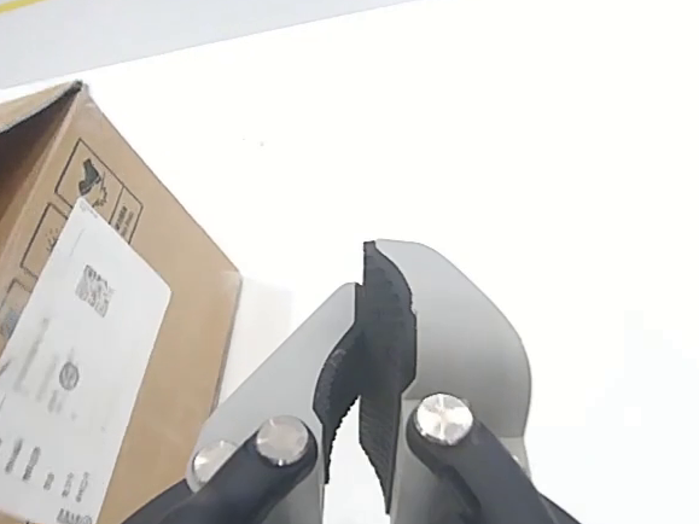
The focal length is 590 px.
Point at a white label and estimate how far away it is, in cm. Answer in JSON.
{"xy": [40, 444], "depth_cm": 22.0}
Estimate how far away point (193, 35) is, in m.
1.881
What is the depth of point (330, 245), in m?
0.384
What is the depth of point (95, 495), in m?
0.244
